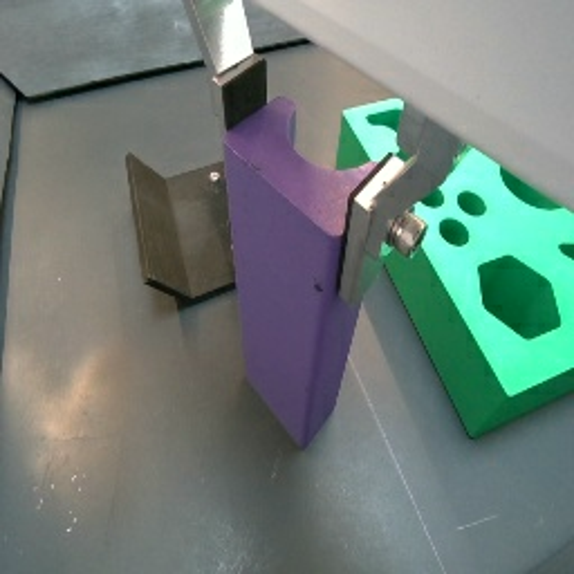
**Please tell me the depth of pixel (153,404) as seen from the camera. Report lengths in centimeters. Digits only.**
24.2

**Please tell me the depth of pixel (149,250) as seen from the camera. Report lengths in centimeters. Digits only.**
26.4

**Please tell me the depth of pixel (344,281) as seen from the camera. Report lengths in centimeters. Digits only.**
13.2

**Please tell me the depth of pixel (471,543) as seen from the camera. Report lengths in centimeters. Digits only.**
20.4

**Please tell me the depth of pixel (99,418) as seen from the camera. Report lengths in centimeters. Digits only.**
23.7

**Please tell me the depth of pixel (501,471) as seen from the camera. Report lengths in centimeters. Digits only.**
22.3

